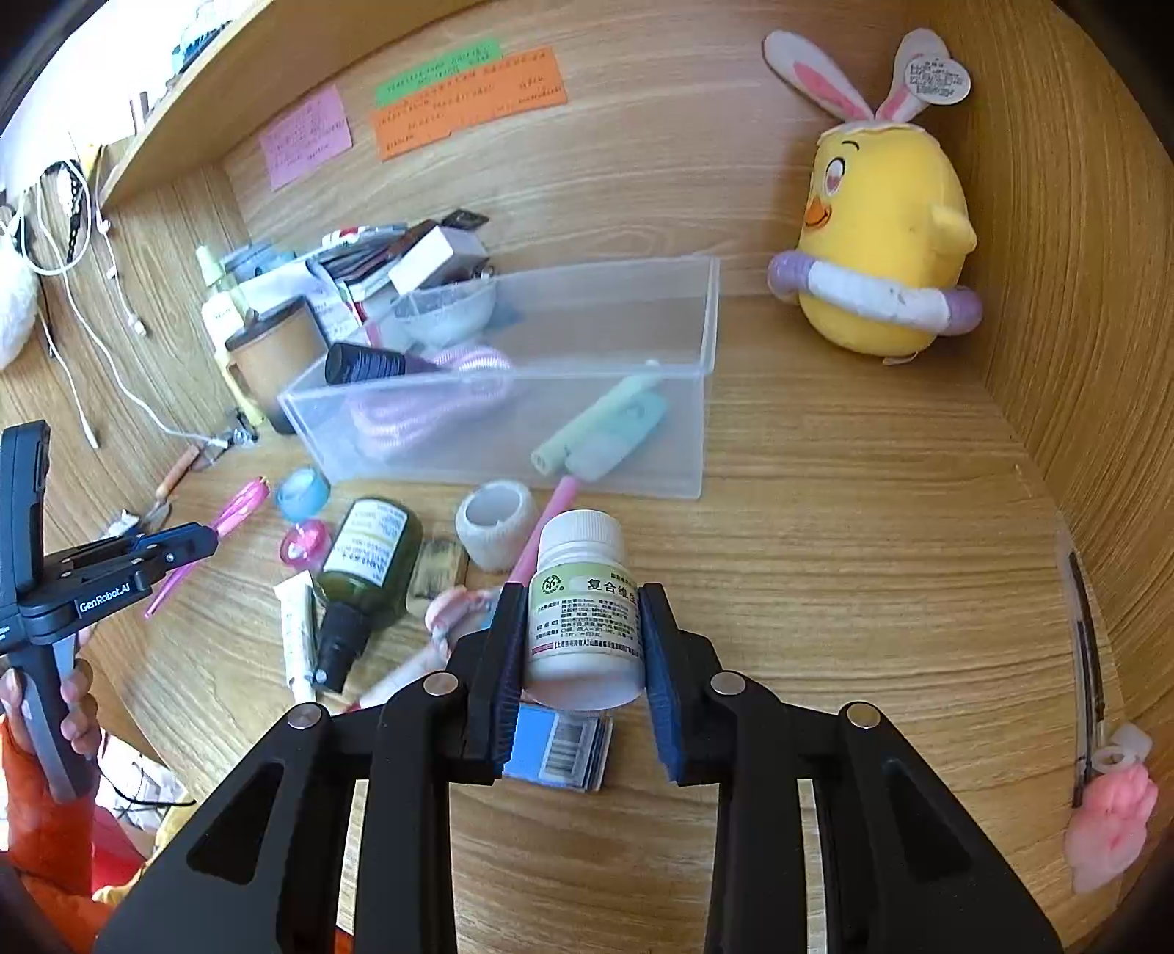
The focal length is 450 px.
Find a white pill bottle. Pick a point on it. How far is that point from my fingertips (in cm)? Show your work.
Where the fingertips would meet: pixel (582, 612), depth ≈ 12.9 cm
White pill bottle: pixel (585, 650), depth ≈ 9.3 cm
Ahead = object depth - fingertip depth = 9.3 - 12.9 = -3.6 cm
Right of the fingertips ≈ 0.0 cm
Down from the fingertips ≈ -0.1 cm
Distance = √(ahead² + right² + down²) = √((-3.6)² + 0.0² + (-0.1)²) = 3.6 cm
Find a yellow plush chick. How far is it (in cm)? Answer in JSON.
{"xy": [886, 203], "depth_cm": 18.1}
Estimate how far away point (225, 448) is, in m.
0.41
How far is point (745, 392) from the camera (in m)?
0.27
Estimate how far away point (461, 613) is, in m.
0.17
